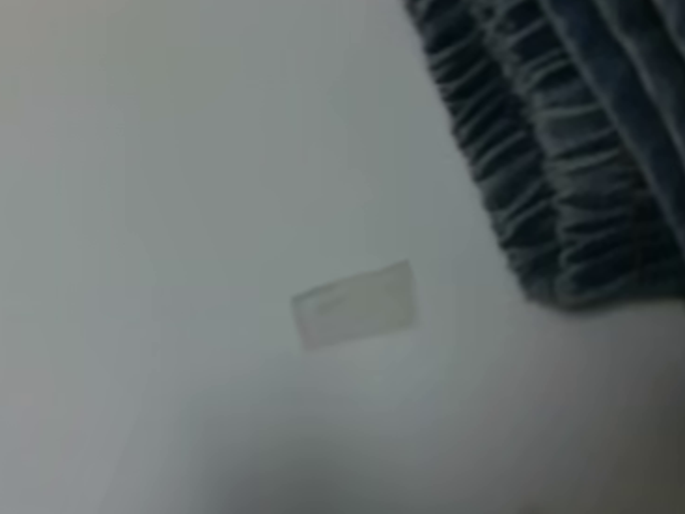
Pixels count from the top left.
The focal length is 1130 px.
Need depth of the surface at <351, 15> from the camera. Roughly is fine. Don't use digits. Two hundred eighty millimetres
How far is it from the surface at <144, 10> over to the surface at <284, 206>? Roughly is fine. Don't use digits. Fifty-seven millimetres
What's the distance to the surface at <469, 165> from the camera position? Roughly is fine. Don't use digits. Two hundred eighty-two millimetres
